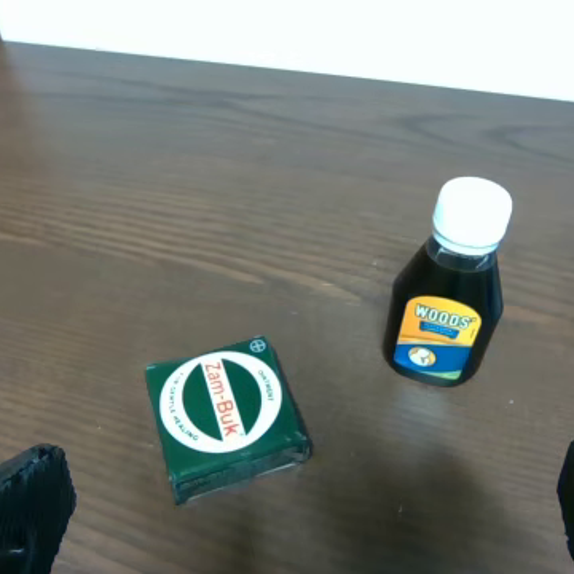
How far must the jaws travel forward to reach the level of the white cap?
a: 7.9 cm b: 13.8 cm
b: 13.8 cm
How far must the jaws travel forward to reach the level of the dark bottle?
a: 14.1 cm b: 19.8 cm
a: 14.1 cm
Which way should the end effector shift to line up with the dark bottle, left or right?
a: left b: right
b: right
